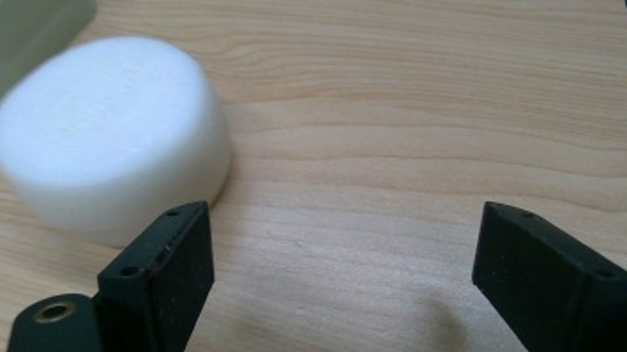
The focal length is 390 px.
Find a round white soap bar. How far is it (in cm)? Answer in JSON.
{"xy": [110, 144], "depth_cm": 10.2}
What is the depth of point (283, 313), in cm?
11.5
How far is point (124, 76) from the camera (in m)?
0.114
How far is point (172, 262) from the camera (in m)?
0.070
